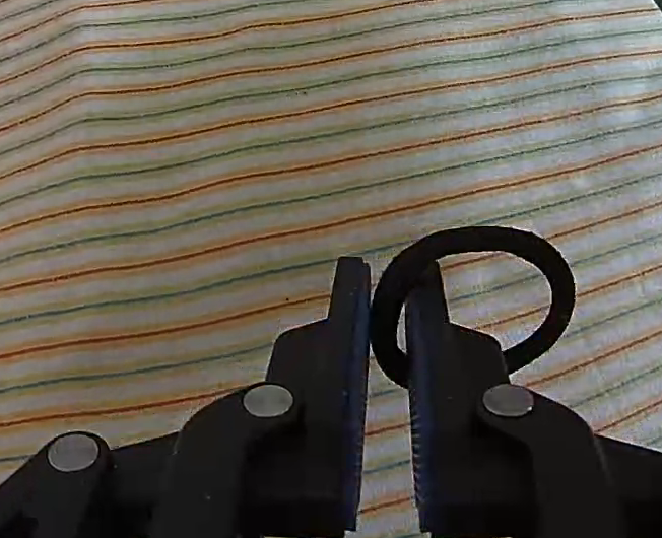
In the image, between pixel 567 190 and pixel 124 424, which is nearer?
pixel 124 424

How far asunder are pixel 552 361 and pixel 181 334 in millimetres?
94

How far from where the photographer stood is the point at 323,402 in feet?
0.283

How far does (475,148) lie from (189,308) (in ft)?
0.298

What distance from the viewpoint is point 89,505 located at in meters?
0.069

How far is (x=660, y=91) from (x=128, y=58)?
0.174m

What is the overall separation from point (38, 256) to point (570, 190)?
0.151 meters

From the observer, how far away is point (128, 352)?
5.98 inches

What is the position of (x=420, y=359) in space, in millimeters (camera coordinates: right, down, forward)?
(13, 14, 94)

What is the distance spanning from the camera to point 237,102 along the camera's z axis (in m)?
0.177

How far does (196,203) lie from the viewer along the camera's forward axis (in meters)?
0.166

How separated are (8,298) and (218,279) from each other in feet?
0.196

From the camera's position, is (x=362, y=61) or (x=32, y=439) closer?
(x=32, y=439)

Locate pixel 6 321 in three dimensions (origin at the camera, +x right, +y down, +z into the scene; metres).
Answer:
(-0.087, 0.018, 0.154)

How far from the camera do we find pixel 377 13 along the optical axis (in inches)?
7.47

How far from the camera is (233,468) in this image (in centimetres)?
7.4

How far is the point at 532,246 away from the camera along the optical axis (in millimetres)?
119

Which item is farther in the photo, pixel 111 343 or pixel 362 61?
pixel 362 61

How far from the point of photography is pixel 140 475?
0.078 m

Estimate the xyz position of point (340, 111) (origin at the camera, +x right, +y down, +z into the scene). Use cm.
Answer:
(0.3, -4.5, 17.7)

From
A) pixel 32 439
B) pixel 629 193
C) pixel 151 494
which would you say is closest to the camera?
pixel 151 494

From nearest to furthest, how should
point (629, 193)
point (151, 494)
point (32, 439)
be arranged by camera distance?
point (151, 494) < point (32, 439) < point (629, 193)

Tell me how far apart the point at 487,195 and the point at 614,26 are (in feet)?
0.284
